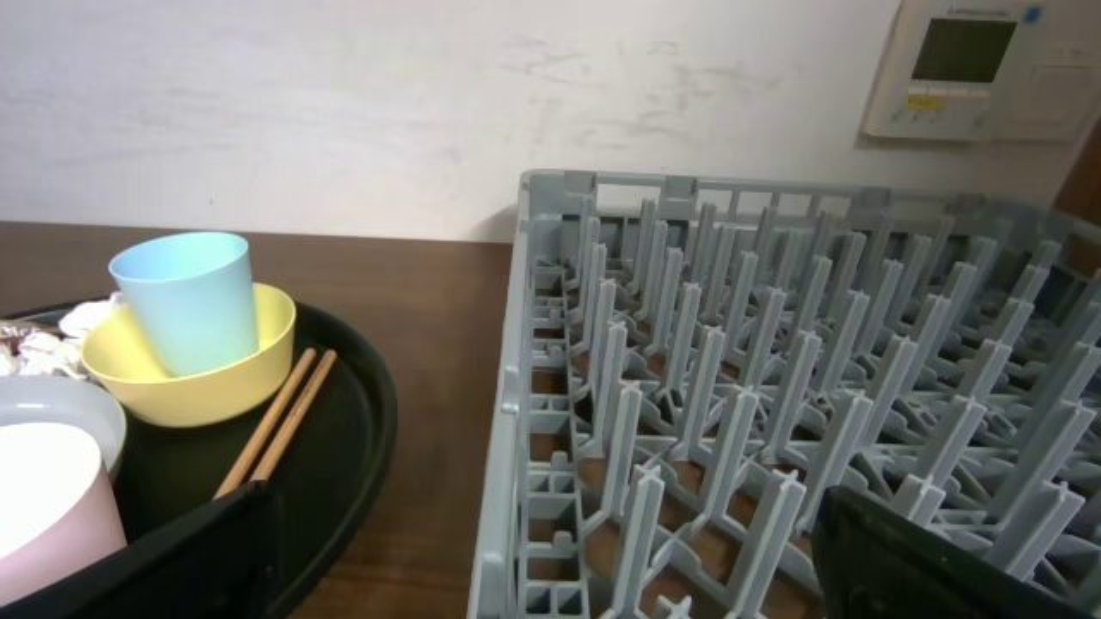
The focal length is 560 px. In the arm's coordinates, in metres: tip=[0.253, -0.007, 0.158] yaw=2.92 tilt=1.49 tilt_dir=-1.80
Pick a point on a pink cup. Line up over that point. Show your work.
Pink cup: at (40, 478)
Spot straight below the gripper: below the picture
Error right in the picture ≈ -0.263 m
Error up in the picture ≈ 0.148 m
Picture right, in the arm's axes = (cos(yaw), sin(yaw)) = (cos(2.92), sin(2.92)) = (-0.976, 0.220)
Picture up, in the arm's axes = (-sin(yaw), cos(yaw)) = (-0.220, -0.976)
Move = error right · picture right + error up · picture up = -0.263 · (-0.976, 0.220) + 0.148 · (-0.220, -0.976) = (0.224, -0.202) m
New position = tip + move = (0.253, -0.007) + (0.224, -0.202) = (0.477, -0.209) m
Distance to move = √(0.224² + (-0.202)²) = 0.302 m
Lined up already (within 0.02 m)? 0.302 ≥ 0.02, so no
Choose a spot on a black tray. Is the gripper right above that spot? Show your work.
Black tray: at (178, 461)
Spot straight below the gripper: below the picture
Error right in the picture ≈ -0.205 m
Error up in the picture ≈ 0.170 m
Picture right, in the arm's axes = (cos(yaw), sin(yaw)) = (cos(2.92), sin(2.92)) = (-0.976, 0.220)
Picture up, in the arm's axes = (-sin(yaw), cos(yaw)) = (-0.220, -0.976)
Move = error right · picture right + error up · picture up = -0.205 · (-0.976, 0.220) + 0.170 · (-0.220, -0.976) = (0.163, -0.211) m
New position = tip + move = (0.253, -0.007) + (0.163, -0.211) = (0.416, -0.218) m
Distance to move = √(0.163² + (-0.211)²) = 0.267 m
Lined up (within 0.02 m)? 0.267 ≥ 0.02, so no
